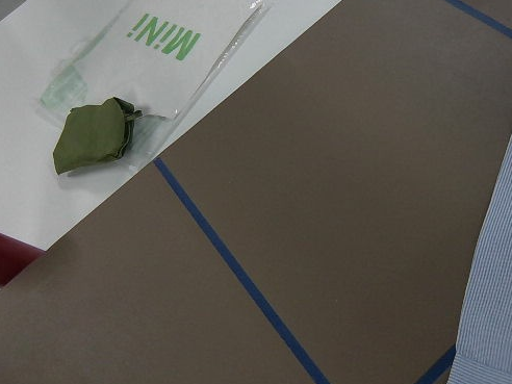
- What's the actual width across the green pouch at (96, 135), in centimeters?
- 12.2 cm
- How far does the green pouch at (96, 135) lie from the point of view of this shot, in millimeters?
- 735 mm
